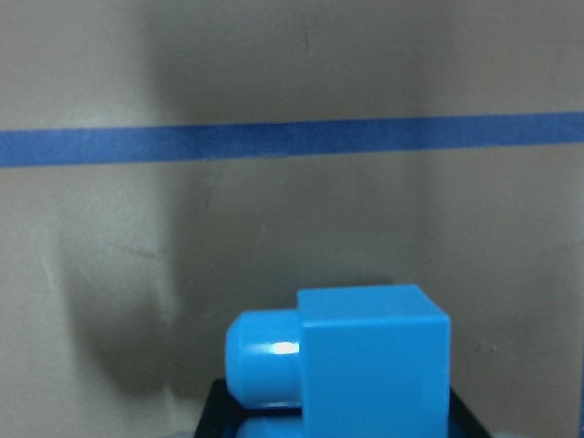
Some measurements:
Operator: What distance is the surface at (344, 205) from the camera at? [cm] A rough figure will do. Leave out the unit.
Robot: 15
Operator: Checking: how far is the surface at (393, 134) from my camera right now? [cm] A rough figure will do. Leave out the unit.
Robot: 15
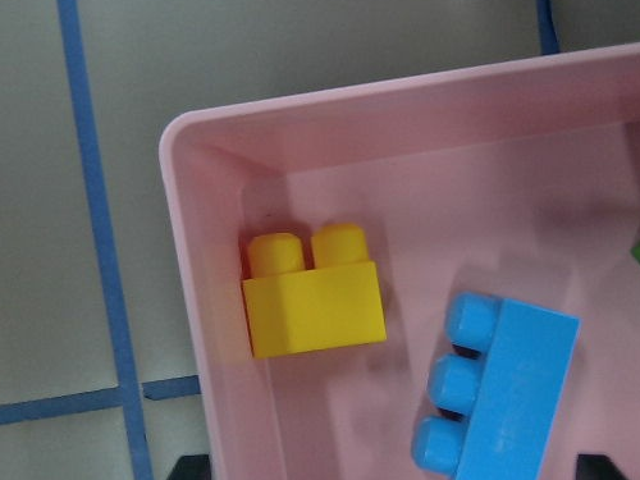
Operator: What distance is the surface at (208, 202) from the camera at? [cm] A rough figure will do. Leave out the unit.
Robot: 25
Operator: Checking: how far is the surface at (451, 405) from my camera right now? [cm] A rough figure will do. Leave out the unit.
Robot: 28
